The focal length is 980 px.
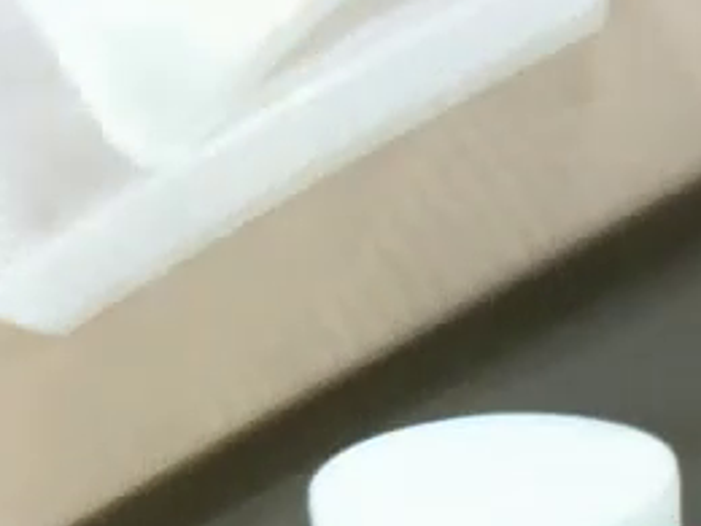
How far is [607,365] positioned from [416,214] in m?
0.10

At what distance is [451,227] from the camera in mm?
372

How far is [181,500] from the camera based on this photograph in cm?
35.0

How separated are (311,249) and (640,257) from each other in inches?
5.03

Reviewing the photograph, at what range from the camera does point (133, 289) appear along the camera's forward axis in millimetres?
399

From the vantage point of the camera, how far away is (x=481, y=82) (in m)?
0.38

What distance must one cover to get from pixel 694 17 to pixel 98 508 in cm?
30.2

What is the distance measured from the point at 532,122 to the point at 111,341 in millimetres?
191

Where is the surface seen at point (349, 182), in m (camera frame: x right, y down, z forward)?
(-0.001, -0.032, 0.390)

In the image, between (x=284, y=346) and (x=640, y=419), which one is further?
(x=284, y=346)

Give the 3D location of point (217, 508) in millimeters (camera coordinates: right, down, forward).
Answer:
(-51, 90, 354)

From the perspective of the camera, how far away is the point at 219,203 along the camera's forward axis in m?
0.37

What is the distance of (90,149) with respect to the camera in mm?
433

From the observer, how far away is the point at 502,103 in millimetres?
383

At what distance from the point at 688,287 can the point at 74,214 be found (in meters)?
0.26

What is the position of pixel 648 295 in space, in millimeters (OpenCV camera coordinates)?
(105, 10, 337)

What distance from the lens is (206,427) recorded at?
37.2cm

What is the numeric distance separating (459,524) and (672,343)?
0.24m

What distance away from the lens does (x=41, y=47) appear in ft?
1.52

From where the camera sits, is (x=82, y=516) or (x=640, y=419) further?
(x=82, y=516)
